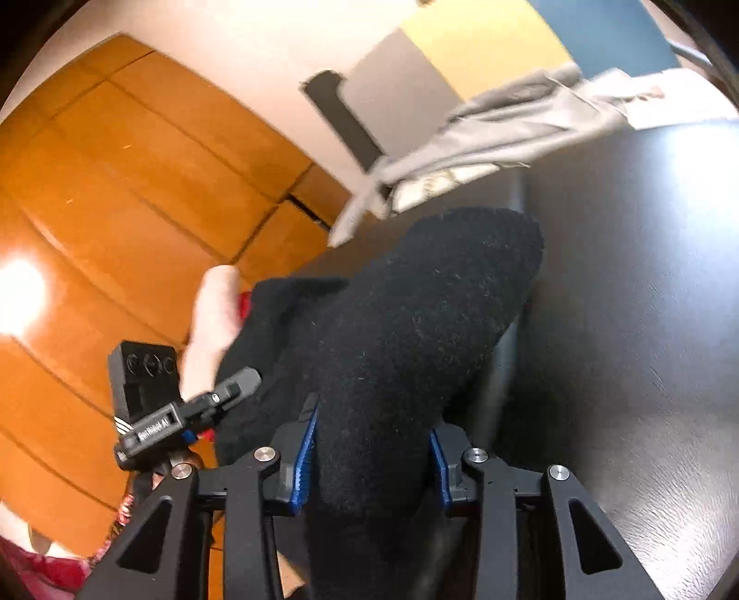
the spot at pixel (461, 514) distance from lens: 6.9 centimeters.
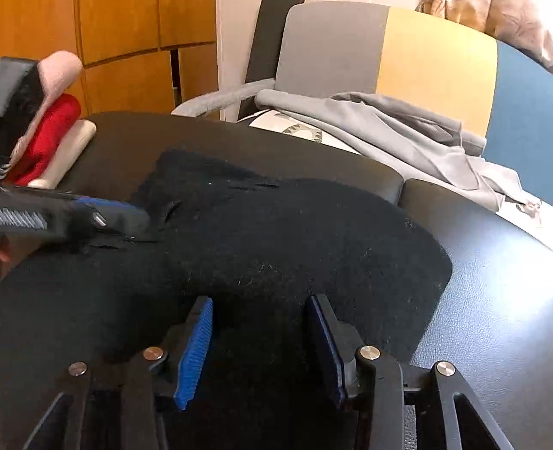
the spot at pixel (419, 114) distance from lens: 58.7 centimeters.
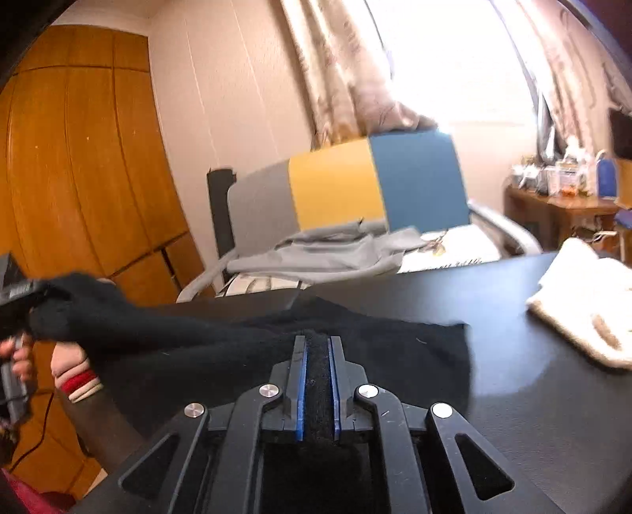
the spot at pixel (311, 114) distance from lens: 107.8 centimeters.
